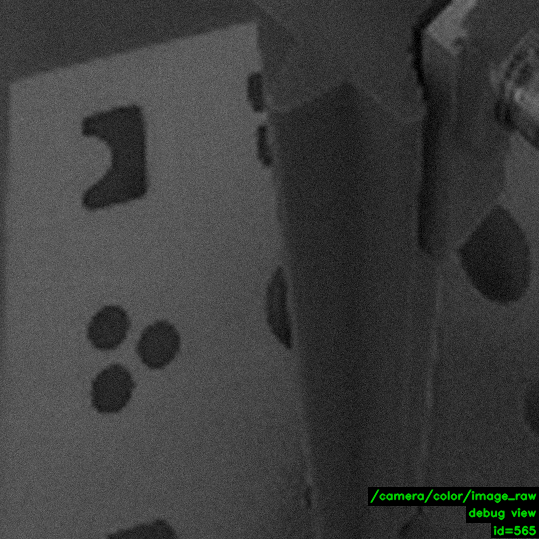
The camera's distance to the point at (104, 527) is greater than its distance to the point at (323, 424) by 2.6 in.
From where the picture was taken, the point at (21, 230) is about 12.1 in away.
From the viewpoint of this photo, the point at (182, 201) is 12.0 in away.
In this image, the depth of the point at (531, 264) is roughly 10.7 in.
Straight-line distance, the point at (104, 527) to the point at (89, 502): 0.3 in.
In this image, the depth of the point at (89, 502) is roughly 9.9 in.
